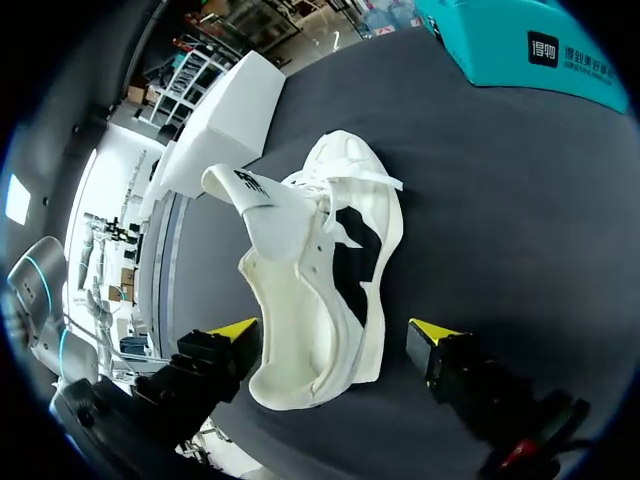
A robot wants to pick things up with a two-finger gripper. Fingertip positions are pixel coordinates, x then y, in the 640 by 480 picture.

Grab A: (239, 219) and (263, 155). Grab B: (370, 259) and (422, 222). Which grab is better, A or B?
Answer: A

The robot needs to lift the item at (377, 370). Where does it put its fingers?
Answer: [[242, 247], [299, 162]]

